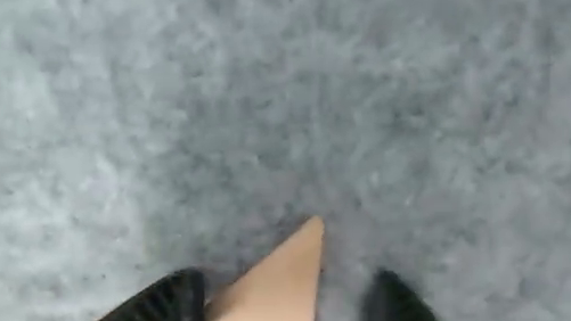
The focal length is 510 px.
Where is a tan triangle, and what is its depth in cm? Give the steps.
Position in the image: (277, 320)
Opposite edges: (210, 302), (314, 313)
Size in the image = sqrt((314 - 210)**2 + (313 - 302)**2) = 105 px
True size ~ 2.3 cm
Distance from the camera = focal length * true size / size in the image = 510 * 2.3 / 105 = 11.2 cm
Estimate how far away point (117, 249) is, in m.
0.111
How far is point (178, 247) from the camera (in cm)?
11.1
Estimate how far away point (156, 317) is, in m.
0.105
